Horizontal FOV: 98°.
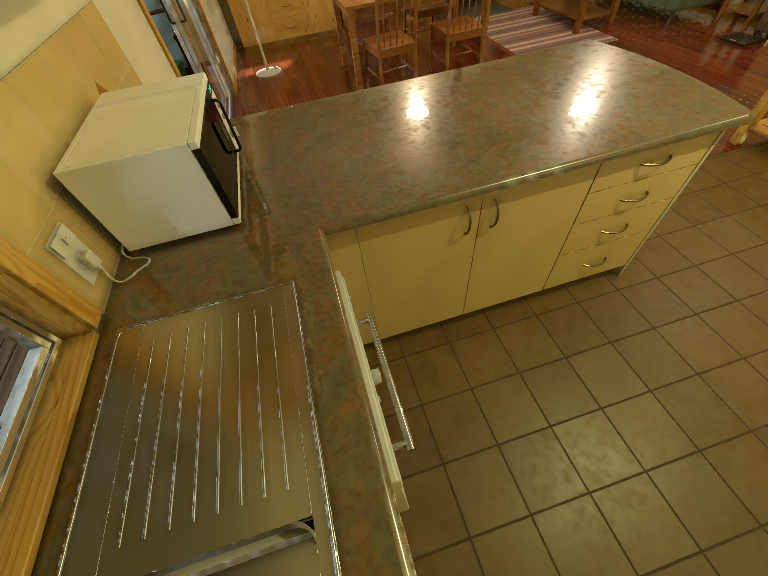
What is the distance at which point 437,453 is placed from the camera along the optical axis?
1404 mm

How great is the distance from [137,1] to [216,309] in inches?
76.38

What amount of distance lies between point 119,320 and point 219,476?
513 mm

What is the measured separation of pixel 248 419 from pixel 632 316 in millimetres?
1869

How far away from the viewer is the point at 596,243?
1.544 m

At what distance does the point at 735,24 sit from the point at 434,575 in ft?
20.430

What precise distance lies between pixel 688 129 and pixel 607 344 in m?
0.959

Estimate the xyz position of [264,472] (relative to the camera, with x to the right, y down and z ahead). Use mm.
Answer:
(-212, 328, 593)

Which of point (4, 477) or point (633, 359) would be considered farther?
point (633, 359)

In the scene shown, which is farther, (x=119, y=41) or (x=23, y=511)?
(x=119, y=41)

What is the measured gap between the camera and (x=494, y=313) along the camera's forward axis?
1795mm

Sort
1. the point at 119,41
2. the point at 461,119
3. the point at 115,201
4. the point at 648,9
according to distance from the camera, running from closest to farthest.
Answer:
1. the point at 115,201
2. the point at 461,119
3. the point at 119,41
4. the point at 648,9

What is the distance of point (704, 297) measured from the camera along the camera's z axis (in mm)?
1738

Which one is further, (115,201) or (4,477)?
(115,201)

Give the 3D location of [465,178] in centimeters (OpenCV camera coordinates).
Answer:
(26.1, -35.0, 106.7)

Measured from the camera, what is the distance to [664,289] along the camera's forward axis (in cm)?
179.0

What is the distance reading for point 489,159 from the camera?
1119 mm

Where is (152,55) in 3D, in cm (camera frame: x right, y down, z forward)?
(-118.0, -118.5, 170.1)

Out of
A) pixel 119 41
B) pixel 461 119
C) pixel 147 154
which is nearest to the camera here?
pixel 147 154

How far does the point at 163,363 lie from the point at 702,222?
2.841 metres

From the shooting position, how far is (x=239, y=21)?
14.809 feet

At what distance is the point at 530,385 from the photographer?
154.2 cm

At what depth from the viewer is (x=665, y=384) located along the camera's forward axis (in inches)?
58.69
